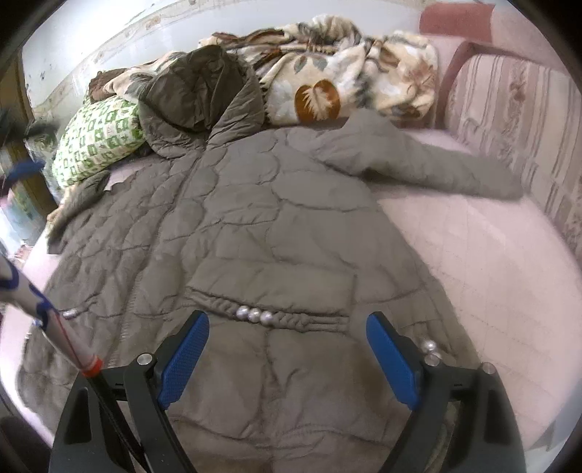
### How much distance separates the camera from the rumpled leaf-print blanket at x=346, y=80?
0.410 m

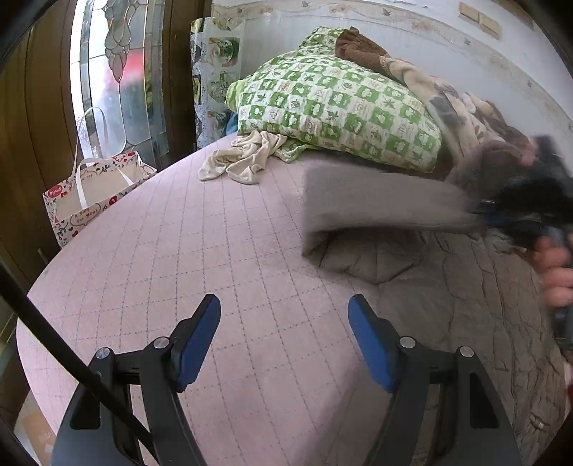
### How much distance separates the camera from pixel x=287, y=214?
0.358 m

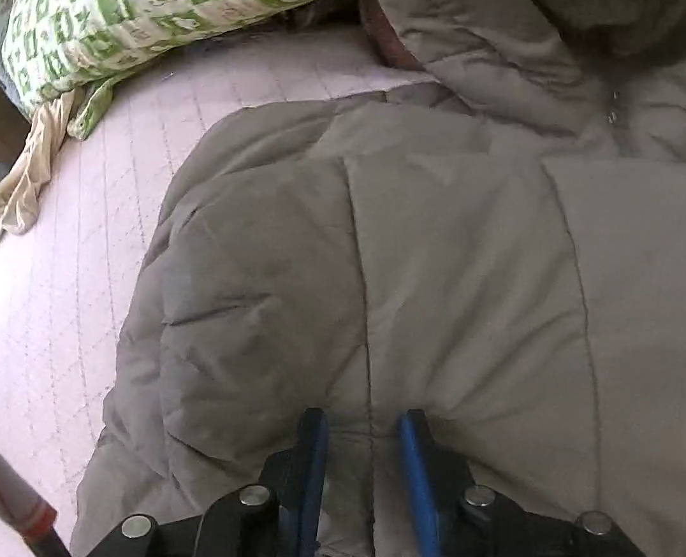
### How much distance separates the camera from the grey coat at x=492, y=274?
0.120 m

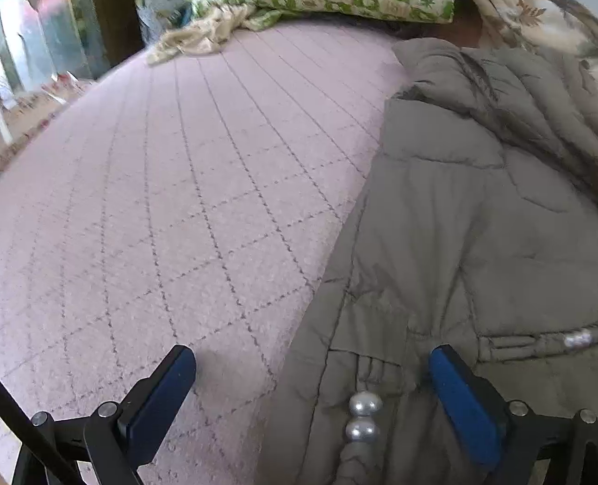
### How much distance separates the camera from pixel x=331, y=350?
0.092 m

